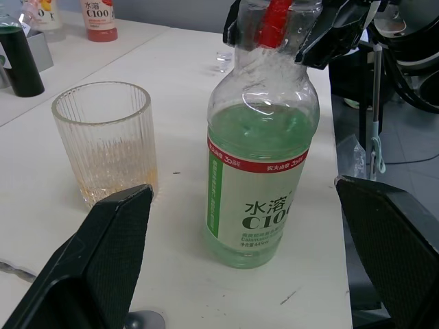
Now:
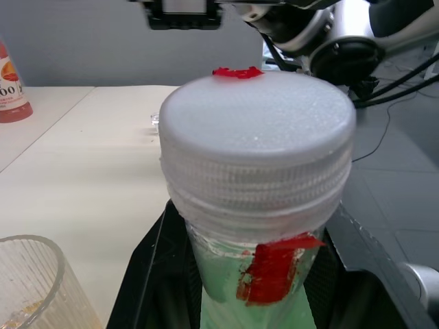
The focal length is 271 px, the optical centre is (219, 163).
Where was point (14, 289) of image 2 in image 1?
[109, 121]
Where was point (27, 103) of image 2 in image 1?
[115, 28]
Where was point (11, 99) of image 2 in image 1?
[104, 21]
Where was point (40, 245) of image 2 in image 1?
[134, 90]
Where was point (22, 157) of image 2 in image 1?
[107, 67]
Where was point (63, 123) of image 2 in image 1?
[141, 49]
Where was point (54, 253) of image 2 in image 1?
[143, 95]
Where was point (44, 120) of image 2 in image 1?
[126, 45]
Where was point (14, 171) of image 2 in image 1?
[101, 75]
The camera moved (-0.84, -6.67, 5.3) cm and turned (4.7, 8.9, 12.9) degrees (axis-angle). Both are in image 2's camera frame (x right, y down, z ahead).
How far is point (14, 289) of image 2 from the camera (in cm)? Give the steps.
Same point in image 1: (109, 121)
Lens distortion: small
Without the rotation = (109, 121) rotated by (-4.7, -8.9, -12.9) degrees = (53, 173)
Shift in y = 173 - 289 = -116 px
Pixels from centre = 173 - 163 = 10 px
Depth = (focal length * move down - pixels from centre * move ahead) / shift = (271 * (-6.67) - 10 * 5.3) / (-116) = (-1807.57 - 53) / (-116) = -1860.57 / (-116) = 16.0 cm
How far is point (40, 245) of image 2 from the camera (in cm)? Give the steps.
Same point in image 1: (134, 90)
Lens distortion: small
Without the rotation = (134, 90) rotated by (-4.7, -8.9, -12.9) degrees = (74, 136)
Shift in y = 136 - 245 = -109 px
Pixels from centre = 136 - 163 = -27 px
Depth = (focal length * move down - pixels from centre * move ahead) / shift = (271 * (-6.67) - (-27) * 5.3) / (-109) = (-1807.57 - (-143.1)) / (-109) = -1664.47 / (-109) = 15.3 cm
